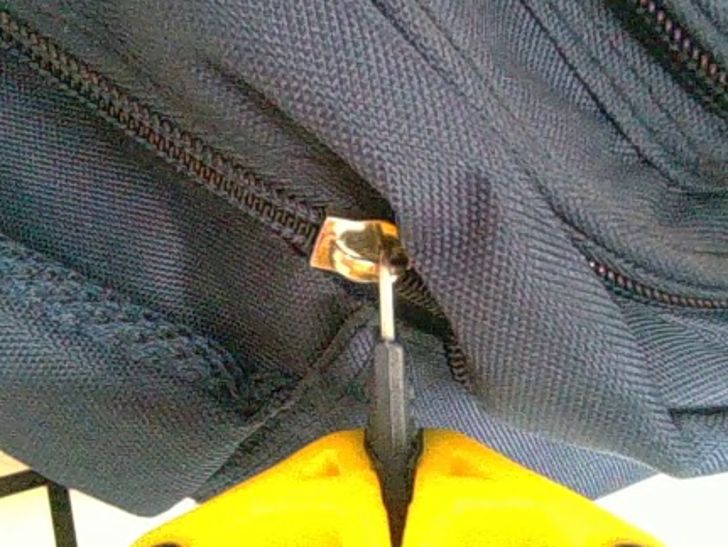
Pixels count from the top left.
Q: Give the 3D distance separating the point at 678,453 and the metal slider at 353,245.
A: Around 1.9 inches.
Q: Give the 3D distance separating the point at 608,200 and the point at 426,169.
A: Around 1.1 inches.
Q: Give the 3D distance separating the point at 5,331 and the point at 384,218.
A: Around 2.0 inches.
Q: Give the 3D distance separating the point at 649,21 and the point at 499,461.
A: Around 2.3 inches.
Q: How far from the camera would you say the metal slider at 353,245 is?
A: The camera is 3.1 inches from the metal slider at 353,245.
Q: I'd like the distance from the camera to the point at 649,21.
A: Somewhere near 3.2 inches.
